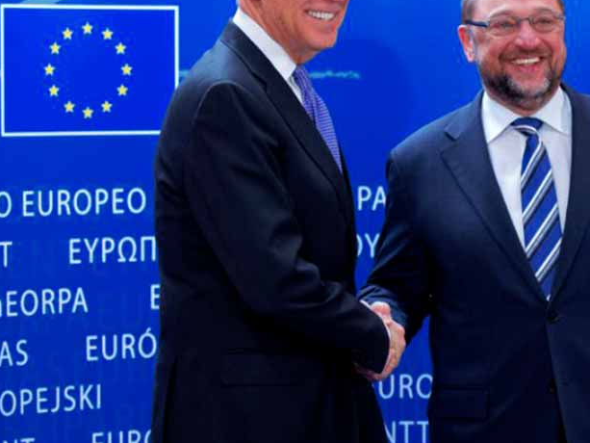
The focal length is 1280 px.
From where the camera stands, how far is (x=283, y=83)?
2.30 m

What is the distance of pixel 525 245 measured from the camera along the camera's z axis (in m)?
2.44

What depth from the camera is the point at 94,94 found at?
3.16 meters

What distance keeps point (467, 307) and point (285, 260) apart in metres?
0.48

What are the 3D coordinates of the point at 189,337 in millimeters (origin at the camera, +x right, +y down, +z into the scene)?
(-186, 204, 2274)

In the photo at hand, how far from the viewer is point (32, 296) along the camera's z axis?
3179mm

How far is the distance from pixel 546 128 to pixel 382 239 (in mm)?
409

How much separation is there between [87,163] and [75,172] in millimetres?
37

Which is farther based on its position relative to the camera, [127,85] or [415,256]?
[127,85]

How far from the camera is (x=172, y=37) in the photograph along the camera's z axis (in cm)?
323

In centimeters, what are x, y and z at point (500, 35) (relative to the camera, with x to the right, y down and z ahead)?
(41, -37, 255)

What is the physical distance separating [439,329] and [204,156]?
0.65m

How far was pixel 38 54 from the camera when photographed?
311 centimetres

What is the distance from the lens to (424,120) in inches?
133

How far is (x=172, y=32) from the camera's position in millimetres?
3228

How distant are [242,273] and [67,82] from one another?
1.15m

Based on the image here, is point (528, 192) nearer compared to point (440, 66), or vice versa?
point (528, 192)

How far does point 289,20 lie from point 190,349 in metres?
0.62

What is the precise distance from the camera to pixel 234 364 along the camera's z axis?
7.38 ft

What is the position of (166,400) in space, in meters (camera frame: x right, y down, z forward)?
(-0.23, 0.32, 2.30)

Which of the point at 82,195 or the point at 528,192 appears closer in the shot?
the point at 528,192
